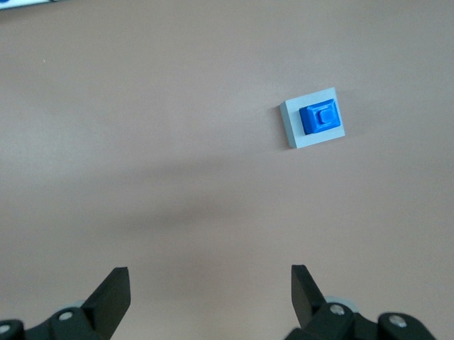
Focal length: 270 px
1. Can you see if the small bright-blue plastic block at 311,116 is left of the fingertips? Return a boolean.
False
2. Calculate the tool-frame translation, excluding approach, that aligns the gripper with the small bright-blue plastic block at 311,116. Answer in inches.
5.8 in to the right and 4.1 in up
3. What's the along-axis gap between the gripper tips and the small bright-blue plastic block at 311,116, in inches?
13.0 in
